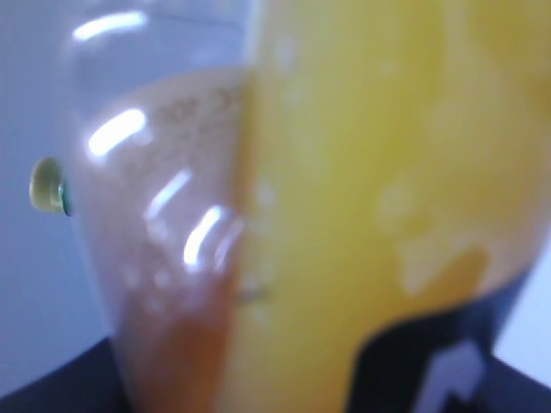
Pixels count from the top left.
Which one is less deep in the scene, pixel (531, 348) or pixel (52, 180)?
pixel (531, 348)
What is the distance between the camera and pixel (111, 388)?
about 6.7 cm
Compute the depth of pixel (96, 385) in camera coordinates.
about 6.8 cm
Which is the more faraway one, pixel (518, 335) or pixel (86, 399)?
pixel (518, 335)
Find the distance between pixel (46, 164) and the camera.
about 23.2 cm
